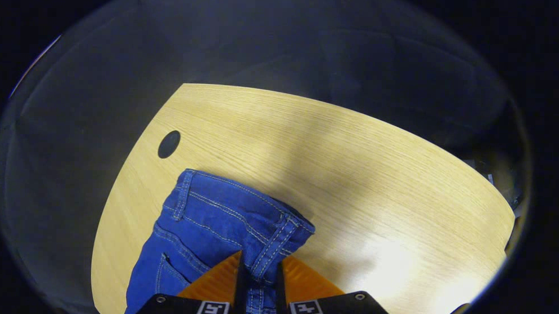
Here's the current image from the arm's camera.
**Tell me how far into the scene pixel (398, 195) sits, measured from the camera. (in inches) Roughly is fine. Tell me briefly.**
From the lens, pixel (398, 195) is about 5 in away.

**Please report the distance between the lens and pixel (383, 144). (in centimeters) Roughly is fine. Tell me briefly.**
The distance between the lens and pixel (383, 144) is 15 cm.

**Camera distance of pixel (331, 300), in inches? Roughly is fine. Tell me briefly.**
The camera sees pixel (331, 300) at a depth of 2 in.

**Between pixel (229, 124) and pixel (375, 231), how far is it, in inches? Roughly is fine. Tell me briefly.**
The distance separating pixel (375, 231) and pixel (229, 124) is roughly 8 in.

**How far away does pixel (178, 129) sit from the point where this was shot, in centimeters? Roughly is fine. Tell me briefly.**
Pixel (178, 129) appears at a camera distance of 26 cm.

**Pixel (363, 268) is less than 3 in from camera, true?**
No.

